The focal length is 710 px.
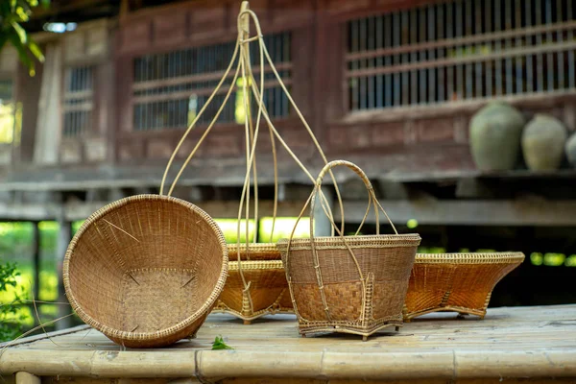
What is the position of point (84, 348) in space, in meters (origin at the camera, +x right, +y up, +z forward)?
(-0.77, -0.60, 2.69)

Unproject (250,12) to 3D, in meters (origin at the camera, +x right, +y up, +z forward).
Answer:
(-0.19, 0.88, 3.48)

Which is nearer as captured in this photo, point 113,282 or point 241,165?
point 113,282

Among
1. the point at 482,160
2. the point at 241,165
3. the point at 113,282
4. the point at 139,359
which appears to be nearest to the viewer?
the point at 139,359

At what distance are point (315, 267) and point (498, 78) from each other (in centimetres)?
474

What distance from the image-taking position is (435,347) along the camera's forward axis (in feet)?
8.13

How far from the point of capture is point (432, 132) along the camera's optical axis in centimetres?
706

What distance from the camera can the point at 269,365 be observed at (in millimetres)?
2352

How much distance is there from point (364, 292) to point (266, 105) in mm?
5641

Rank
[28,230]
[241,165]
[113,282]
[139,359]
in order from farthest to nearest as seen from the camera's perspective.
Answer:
1. [28,230]
2. [241,165]
3. [113,282]
4. [139,359]

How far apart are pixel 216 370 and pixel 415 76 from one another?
5.34 meters

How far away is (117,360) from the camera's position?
2463mm

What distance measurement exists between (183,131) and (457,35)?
348 centimetres

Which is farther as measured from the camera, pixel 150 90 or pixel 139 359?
pixel 150 90

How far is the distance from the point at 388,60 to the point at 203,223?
4.90 m

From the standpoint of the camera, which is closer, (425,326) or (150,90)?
(425,326)

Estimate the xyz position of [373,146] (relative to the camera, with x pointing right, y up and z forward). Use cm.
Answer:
(90, 48, 742)

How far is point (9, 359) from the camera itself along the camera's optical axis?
2545 millimetres

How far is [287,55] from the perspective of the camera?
8.06m

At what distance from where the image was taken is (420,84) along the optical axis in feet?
23.6

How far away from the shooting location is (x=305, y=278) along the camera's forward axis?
2.78 metres

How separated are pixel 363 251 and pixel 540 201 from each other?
3729 mm

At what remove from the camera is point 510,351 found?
7.48ft
